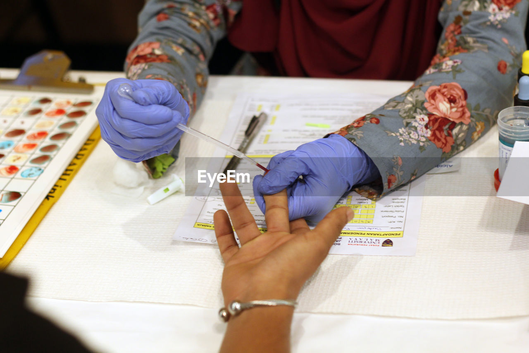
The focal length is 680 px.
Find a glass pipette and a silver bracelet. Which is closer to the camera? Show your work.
Glass pipette: pixel (186, 128), depth ≈ 58.8 cm
Silver bracelet: pixel (249, 305), depth ≈ 49.8 cm
Compare the depths: 49.8 < 58.8
Closer: silver bracelet
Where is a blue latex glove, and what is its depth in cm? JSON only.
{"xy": [317, 175], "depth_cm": 57.4}
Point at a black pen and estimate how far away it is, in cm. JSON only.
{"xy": [248, 140], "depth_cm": 67.1}
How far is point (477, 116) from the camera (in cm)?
63.6
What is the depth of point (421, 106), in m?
0.621
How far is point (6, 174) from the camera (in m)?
0.655
